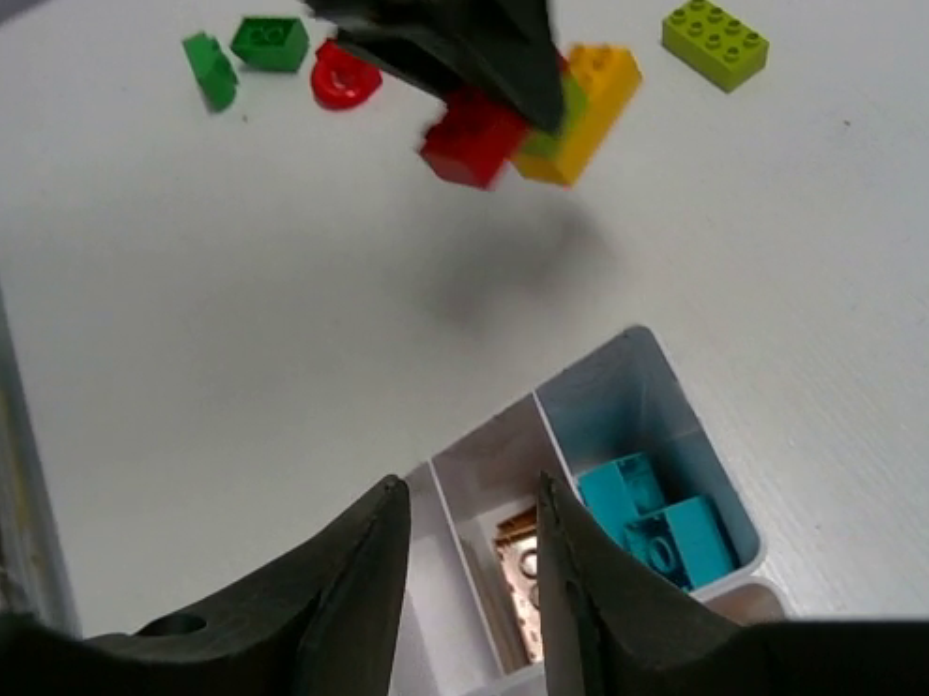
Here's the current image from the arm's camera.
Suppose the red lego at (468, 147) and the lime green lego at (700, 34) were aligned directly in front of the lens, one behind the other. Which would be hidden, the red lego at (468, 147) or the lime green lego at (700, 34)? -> the lime green lego
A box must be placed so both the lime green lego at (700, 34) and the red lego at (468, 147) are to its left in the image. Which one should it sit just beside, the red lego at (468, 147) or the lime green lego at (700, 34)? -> the lime green lego
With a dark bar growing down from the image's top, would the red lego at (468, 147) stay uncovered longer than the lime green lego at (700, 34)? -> yes
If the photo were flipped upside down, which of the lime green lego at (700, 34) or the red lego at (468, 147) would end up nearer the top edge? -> the red lego
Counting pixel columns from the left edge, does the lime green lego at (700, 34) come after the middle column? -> yes
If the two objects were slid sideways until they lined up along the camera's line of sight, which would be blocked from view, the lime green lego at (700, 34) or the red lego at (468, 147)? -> the lime green lego
